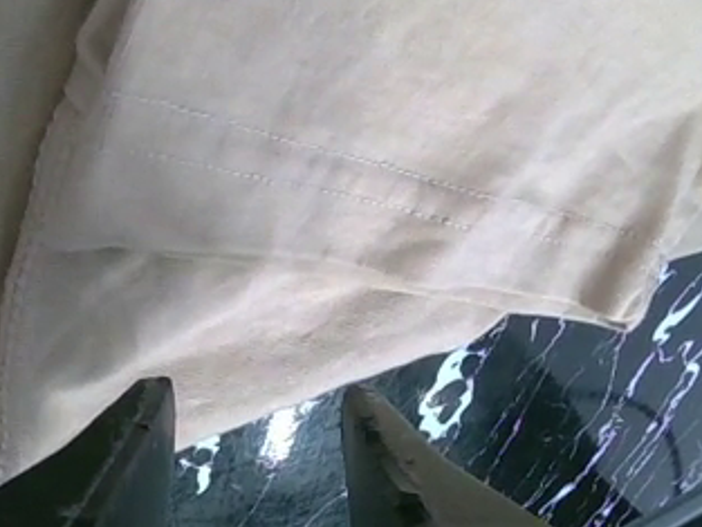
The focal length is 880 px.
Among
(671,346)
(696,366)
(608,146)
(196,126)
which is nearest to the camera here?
(196,126)

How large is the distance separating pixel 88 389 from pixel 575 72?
117mm

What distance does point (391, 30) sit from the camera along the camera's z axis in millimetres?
151

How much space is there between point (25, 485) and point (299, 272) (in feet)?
0.268

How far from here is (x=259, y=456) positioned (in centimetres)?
23.2

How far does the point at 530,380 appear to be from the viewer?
0.308m

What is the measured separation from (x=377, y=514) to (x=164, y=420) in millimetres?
39

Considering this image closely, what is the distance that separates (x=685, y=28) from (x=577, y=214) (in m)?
0.047

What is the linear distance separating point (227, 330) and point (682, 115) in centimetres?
12.4

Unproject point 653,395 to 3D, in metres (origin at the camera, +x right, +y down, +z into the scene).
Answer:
(0.135, 0.060, 0.404)

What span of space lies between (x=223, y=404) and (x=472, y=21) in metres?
0.091

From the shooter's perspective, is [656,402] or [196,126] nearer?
[196,126]

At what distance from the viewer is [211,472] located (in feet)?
0.730

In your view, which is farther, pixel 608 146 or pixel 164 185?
pixel 608 146

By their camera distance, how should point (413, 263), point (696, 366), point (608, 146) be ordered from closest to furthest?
point (413, 263), point (608, 146), point (696, 366)

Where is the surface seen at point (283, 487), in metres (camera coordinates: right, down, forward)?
(-0.020, 0.065, 0.250)

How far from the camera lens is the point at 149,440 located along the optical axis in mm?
114

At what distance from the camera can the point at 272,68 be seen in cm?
14.0

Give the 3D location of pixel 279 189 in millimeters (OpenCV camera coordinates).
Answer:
(-13, -13, 152)

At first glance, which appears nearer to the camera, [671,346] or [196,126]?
[196,126]

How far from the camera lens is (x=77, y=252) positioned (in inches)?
5.38

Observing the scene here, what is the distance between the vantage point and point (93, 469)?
0.096m

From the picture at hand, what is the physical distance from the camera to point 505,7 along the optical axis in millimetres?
164
